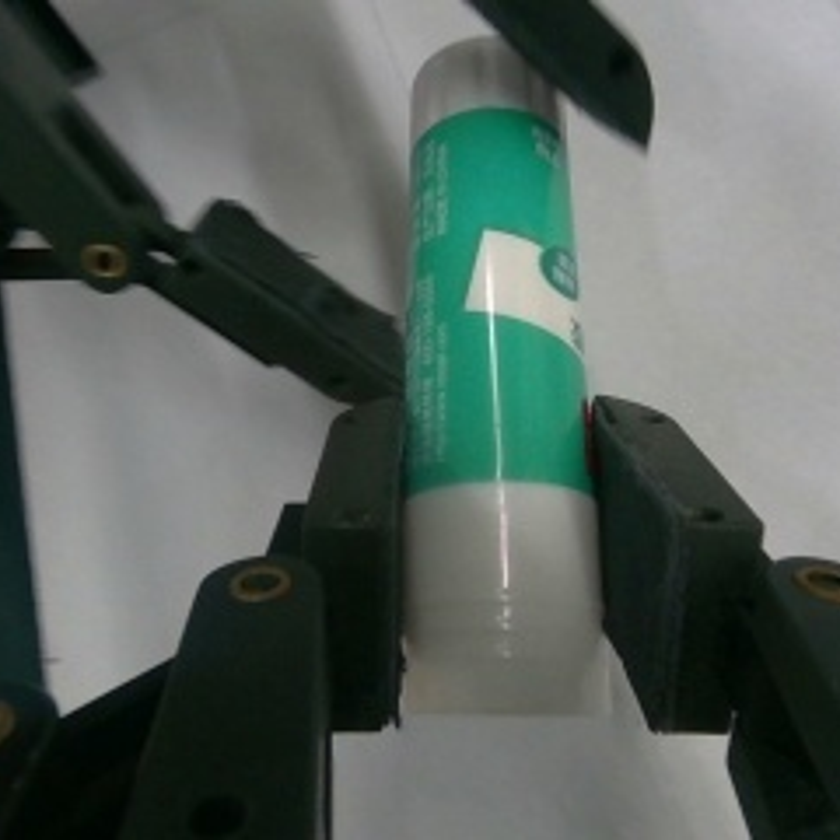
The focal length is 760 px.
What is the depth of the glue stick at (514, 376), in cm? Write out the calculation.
Physical span ≈ 1.9 cm
Edge pixels: (407, 376), (582, 376)
Span in the image = 582 - 407 = 175 px
Distance = focal length · physical span / span in the image = 760 · 1.9 / 175 = 8.3 cm
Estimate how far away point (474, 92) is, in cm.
9.4
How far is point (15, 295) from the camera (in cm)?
17.8
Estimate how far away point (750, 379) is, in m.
0.140
